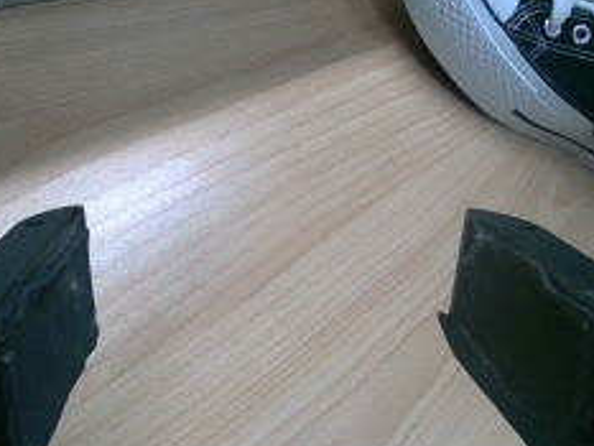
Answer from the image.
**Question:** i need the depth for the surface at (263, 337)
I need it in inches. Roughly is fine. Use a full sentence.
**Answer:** The estimated depth of the surface at (263, 337) from the camera is 7 inches.

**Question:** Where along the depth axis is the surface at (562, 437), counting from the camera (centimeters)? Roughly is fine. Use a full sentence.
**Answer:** From where the picture was taken, the surface at (562, 437) is about 8 centimeters away.

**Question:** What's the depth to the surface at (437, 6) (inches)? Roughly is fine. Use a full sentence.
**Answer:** The surface at (437, 6) is at a depth of 12 inches.

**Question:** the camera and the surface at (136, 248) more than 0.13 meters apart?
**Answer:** Yes

